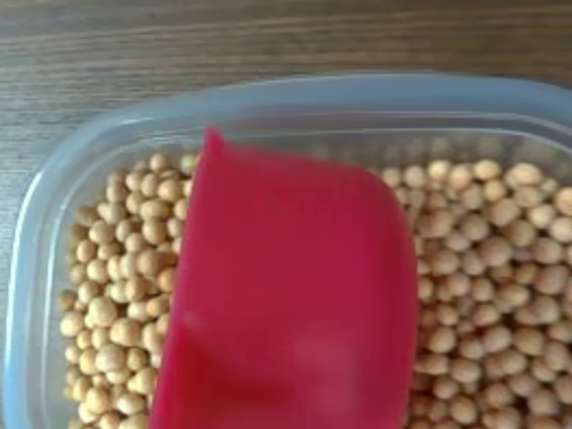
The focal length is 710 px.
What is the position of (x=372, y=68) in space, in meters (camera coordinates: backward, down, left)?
(-0.246, -0.048, -0.027)

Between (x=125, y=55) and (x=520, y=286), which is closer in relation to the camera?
(x=520, y=286)

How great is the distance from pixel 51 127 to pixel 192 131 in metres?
0.115

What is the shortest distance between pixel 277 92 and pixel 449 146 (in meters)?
0.044

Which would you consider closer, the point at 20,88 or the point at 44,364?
the point at 44,364

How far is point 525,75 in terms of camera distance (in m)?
0.234

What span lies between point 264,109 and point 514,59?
0.096 metres

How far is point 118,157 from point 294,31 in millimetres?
92

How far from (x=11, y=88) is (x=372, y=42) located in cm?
14.7

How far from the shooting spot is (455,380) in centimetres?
18.8

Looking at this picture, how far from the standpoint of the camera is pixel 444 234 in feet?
0.629

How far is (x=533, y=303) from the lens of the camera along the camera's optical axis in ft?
0.602

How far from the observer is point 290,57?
0.834 ft

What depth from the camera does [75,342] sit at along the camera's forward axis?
0.199m

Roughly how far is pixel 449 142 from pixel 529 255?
0.034 meters

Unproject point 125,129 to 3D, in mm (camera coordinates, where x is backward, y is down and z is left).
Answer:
(-188, -23, 44)

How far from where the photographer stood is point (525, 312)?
0.611 ft

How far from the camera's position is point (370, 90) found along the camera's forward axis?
173 mm

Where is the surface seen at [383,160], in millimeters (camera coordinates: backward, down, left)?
(-194, -14, -24)

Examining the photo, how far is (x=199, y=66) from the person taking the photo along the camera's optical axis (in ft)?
0.863
